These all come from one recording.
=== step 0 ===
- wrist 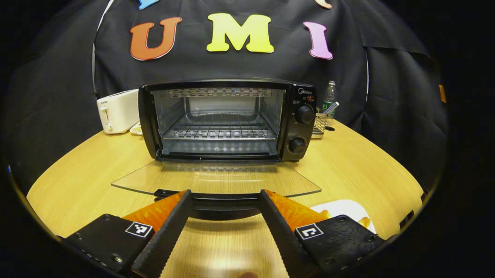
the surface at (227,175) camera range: 276 mm
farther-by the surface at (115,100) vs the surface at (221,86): 114 mm
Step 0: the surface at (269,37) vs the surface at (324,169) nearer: The surface at (324,169)
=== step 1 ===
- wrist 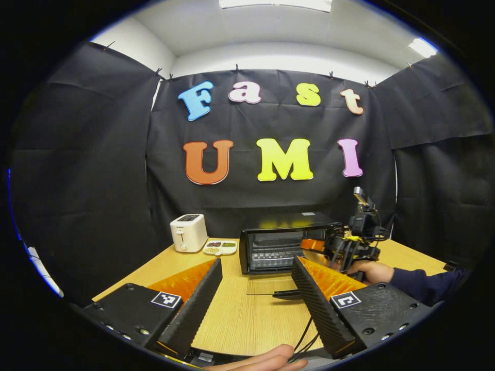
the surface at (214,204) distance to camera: 913 mm
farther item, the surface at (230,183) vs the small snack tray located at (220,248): The surface at (230,183)
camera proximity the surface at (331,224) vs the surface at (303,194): The surface at (331,224)
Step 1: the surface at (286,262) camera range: 464 mm
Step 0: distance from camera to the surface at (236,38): 559 mm
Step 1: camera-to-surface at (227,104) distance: 946 mm
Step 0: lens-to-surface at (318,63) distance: 654 mm
